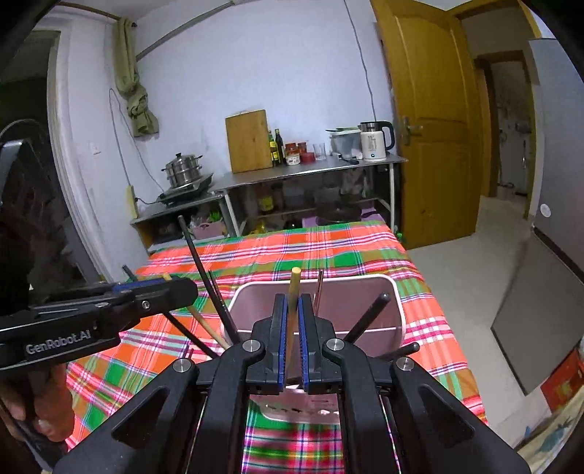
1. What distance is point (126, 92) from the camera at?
1.0m.
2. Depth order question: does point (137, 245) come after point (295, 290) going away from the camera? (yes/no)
Yes.
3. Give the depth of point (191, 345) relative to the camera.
0.3m.
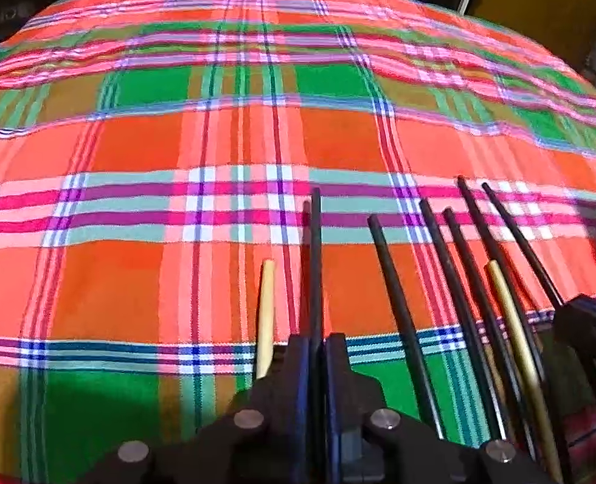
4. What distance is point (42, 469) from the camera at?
0.1m.
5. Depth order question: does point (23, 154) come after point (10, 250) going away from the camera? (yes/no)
Yes.
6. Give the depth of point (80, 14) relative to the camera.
0.3m.
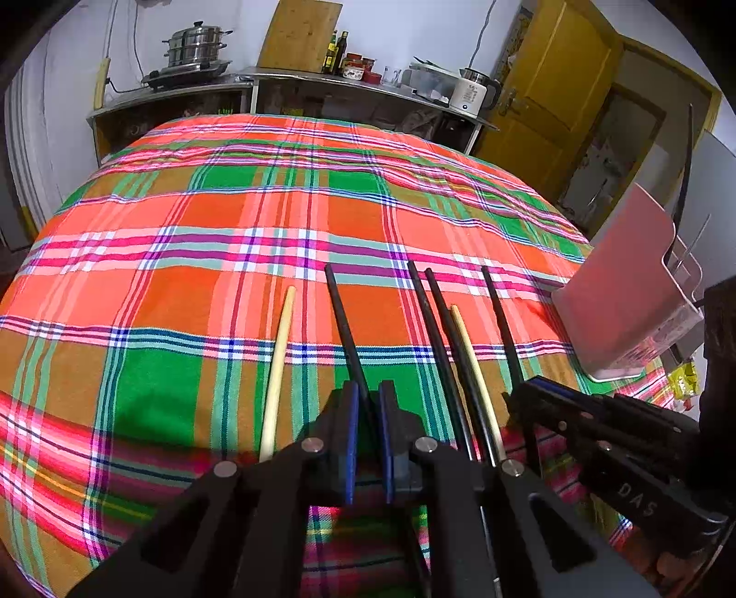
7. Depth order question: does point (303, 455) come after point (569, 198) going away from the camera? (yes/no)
No.
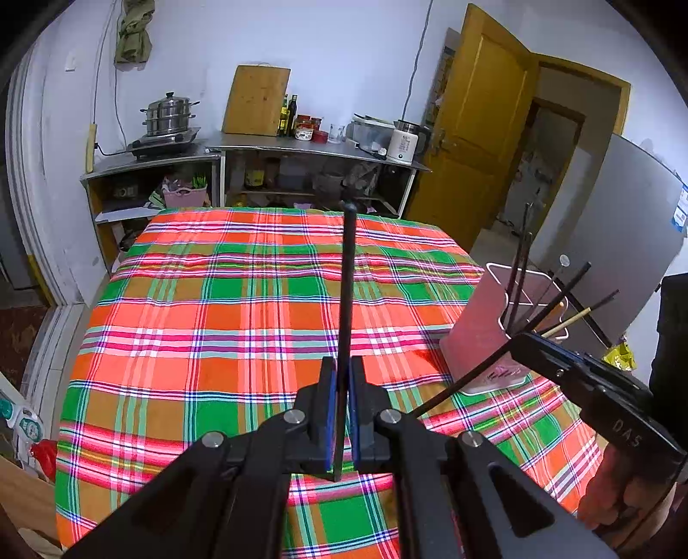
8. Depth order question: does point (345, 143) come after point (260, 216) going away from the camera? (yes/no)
Yes.
